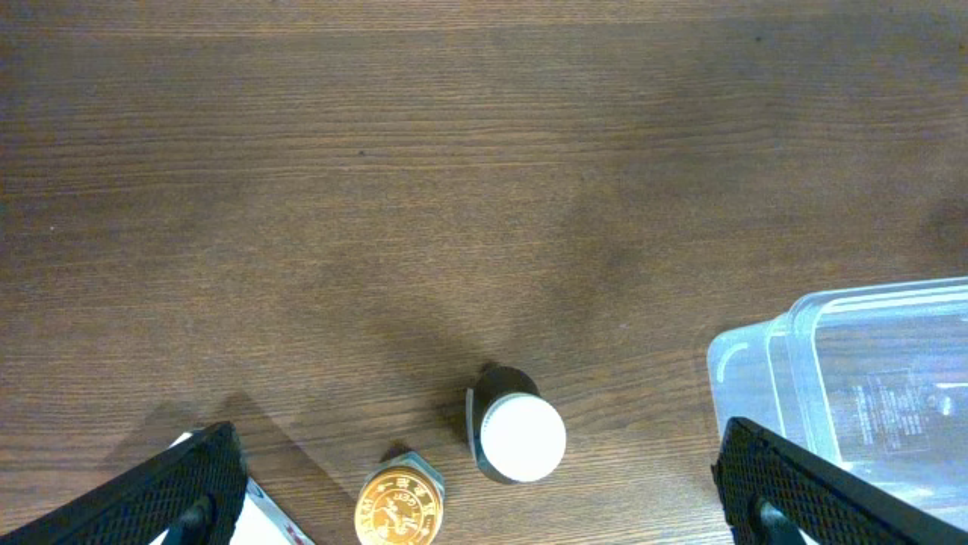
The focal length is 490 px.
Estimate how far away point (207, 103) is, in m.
0.315
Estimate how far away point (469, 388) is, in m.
0.285
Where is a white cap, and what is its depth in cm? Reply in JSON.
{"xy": [522, 426], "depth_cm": 17.7}
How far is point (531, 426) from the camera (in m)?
0.177
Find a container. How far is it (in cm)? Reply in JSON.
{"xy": [844, 373], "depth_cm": 30.5}
